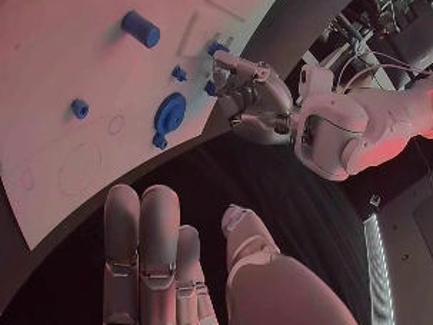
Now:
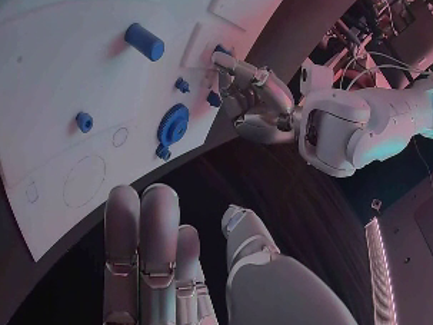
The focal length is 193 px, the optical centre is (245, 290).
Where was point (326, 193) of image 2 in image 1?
[325, 189]
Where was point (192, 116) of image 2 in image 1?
[189, 105]
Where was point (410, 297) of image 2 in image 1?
[408, 294]
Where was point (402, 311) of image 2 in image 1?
[399, 308]
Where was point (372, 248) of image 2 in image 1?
[370, 245]
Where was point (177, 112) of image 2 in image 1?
[174, 101]
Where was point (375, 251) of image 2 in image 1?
[373, 248]
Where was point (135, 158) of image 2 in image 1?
[131, 147]
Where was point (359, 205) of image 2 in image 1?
[358, 201]
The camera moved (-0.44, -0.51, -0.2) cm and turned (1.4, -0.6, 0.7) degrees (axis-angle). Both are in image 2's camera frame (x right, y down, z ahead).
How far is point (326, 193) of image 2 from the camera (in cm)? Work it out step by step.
Match in image 1: (325, 189)
Lens distortion: too large to triangulate
Estimated depth ≈ 197.2 cm
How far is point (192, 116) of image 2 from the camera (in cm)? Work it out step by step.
Match in image 1: (189, 105)
Lens distortion: too large to triangulate
Estimated depth ≈ 28.8 cm
